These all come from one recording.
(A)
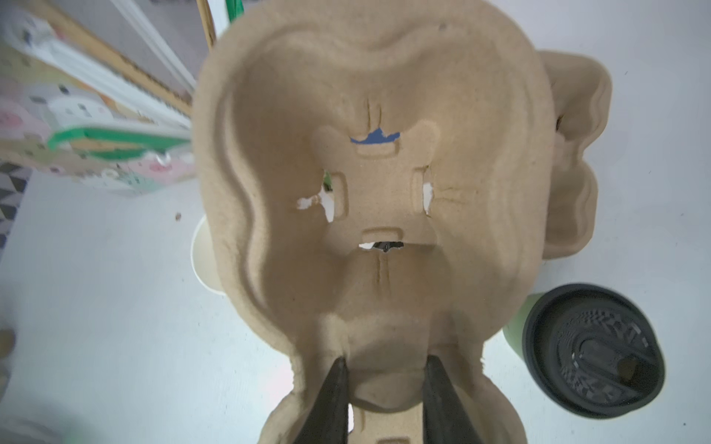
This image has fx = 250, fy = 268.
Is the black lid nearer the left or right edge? Right.
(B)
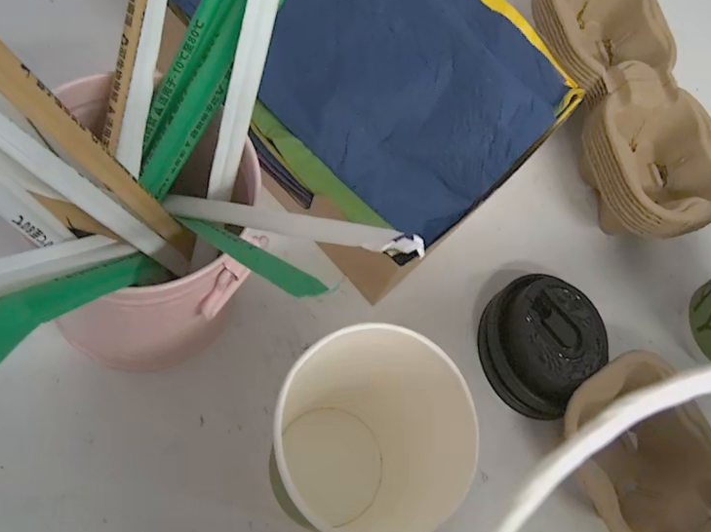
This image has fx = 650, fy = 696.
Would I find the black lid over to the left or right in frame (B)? Right.
